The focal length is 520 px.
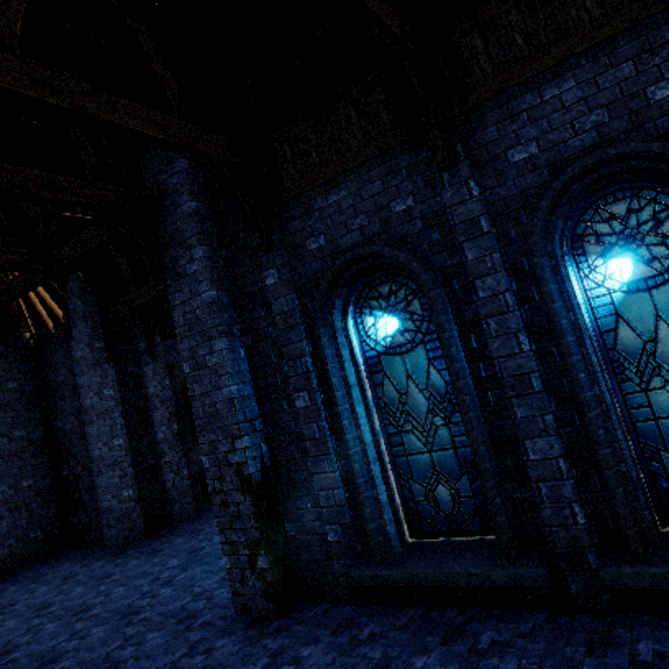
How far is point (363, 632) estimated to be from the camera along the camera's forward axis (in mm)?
6883

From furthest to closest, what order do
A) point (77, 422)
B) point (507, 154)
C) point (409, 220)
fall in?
point (77, 422) > point (409, 220) > point (507, 154)

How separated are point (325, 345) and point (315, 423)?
123 centimetres

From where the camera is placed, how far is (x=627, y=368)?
6.25 m

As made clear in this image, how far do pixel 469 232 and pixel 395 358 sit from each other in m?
2.09

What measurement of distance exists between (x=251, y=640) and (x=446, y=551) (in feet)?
9.53

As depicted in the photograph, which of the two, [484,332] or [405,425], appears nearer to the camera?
[484,332]

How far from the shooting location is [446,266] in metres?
6.79

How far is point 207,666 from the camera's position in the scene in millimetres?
6839

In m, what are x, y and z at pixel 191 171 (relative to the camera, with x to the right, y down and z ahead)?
(-2.45, -2.78, 8.54)

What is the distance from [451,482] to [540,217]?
11.9 ft

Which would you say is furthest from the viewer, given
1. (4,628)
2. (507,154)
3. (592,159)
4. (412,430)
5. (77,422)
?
(77,422)

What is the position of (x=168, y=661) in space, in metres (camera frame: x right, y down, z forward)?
(-2.28, 4.40, 7.21)

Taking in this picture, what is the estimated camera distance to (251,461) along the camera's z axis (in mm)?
8044

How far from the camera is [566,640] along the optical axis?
5.81m

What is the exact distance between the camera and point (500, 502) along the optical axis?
21.2ft

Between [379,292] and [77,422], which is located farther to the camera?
[77,422]

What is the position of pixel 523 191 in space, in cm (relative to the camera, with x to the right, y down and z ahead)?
(219, -170, 628)

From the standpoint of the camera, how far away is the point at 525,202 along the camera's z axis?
6.28m

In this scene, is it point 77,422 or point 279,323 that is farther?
point 77,422

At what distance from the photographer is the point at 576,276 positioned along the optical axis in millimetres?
6436

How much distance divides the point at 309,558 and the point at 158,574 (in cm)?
518

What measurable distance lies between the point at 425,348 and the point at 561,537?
268 cm
